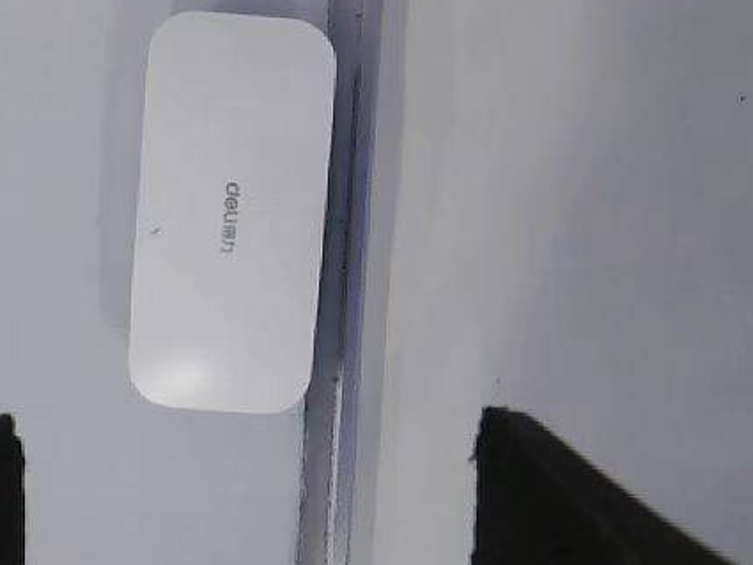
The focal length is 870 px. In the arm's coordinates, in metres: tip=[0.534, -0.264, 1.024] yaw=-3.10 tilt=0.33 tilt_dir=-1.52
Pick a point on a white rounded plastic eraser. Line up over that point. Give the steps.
White rounded plastic eraser: pixel (238, 84)
Going straight down, the gripper lands at: (240, 314)
Gap right in the picture ≈ 0.000 m
Gap up in the picture ≈ 0.074 m
Picture right, in the arm's axes = (cos(yaw), sin(yaw)) = (cos(-3.10), sin(-3.10)) = (-0.999, -0.042)
Picture up, in the arm's axes = (-sin(yaw), cos(yaw)) = (0.042, -0.999)
Move = gap right × picture right + gap up × picture up = 0.000 × (-0.999, -0.042) + 0.074 × (0.042, -0.999) = (0.003, -0.074) m
Target = tip + move = (0.534, -0.264) + (0.003, -0.074) = (0.537, -0.338) m
Distance to move = √(0.003² + (-0.074)²) = 0.074 m
Lined up to begin with (within 0.02 m)? 0.074 ≥ 0.02, so no
